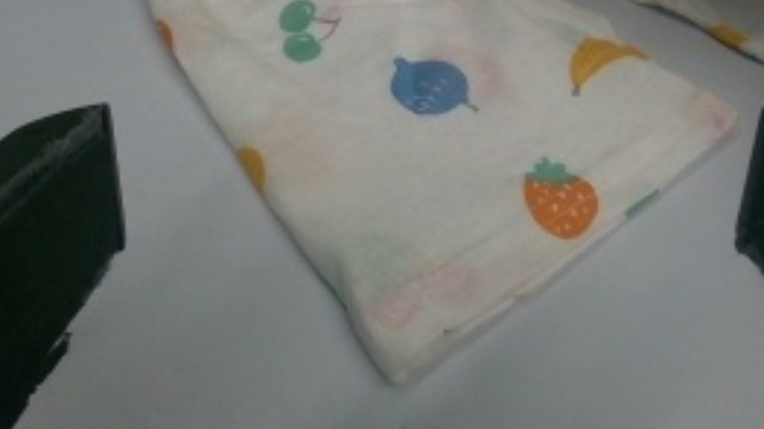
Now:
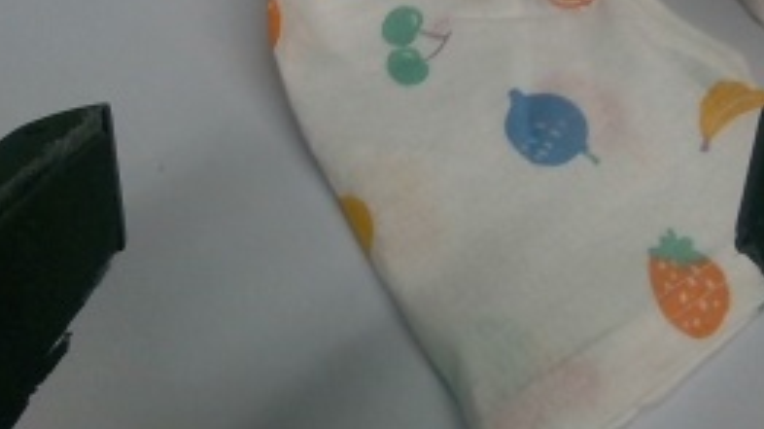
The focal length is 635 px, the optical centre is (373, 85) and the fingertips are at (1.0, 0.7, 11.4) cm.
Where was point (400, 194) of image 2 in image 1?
[291, 141]
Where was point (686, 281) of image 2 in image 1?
[558, 195]
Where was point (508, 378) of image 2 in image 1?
[388, 278]
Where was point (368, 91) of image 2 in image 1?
[265, 68]
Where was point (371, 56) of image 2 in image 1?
[269, 41]
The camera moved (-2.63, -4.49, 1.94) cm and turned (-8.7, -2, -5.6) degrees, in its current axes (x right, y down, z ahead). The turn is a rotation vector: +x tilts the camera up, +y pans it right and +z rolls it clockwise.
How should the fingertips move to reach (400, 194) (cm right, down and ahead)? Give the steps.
Same point in image 1: (291, 141)
Lens distortion: small
With the camera's turn undone = (291, 141) rotated by (8.7, 2, 5.6) degrees = (313, 37)
Shift in y = 37 - 194 = -157 px
Pixels from centre = 37 - 85 = -48 px
Depth = (focal length · move down - pixels from centre · move ahead) / shift = (635 · (-4.49) - (-48) · 1.94) / (-157) = (-2851.15 - (-93.12)) / (-157) = -2758.03 / (-157) = 17.6 cm
Right of the camera = (x - centre x) · depth / focal length = (400 - 373) · 17.6 / 635 = 0.7 cm
Down from the camera = (y - centre y) · depth / focal length = (194 - 85) · 17.6 / 635 = 3.0 cm
Offset = (right, down, depth) - fingertips = (0.7, 3.0, 17.6) - (1.0, 0.7, 11.4) = (-0.3, 2.3, 6.2) cm
Between the fingers? no
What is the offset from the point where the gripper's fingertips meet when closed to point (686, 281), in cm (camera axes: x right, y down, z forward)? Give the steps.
Same point in image 1: (558, 195)
Lens distortion: small
With the camera's turn undone = (558, 195) rotated by (8.7, 2, 5.6) degrees = (572, 117)
Shift in y = 117 - 281 = -164 px
Pixels from centre = 117 - 85 = 32 px
Depth = (focal length · move down - pixels from centre · move ahead) / shift = (635 · (-4.49) - 32 · 1.94) / (-164) = (-2851.15 - 62.08) / (-164) = -2913.23 / (-164) = 17.8 cm
Right of the camera = (x - centre x) · depth / focal length = (686 - 373) · 17.8 / 635 = 8.8 cm
Down from the camera = (y - centre y) · depth / focal length = (281 - 85) · 17.8 / 635 = 5.5 cm
Offset = (right, down, depth) - fingertips = (8.8, 5.5, 17.8) - (1.0, 0.7, 11.4) = (7.8, 4.8, 6.4) cm
Between the fingers? no
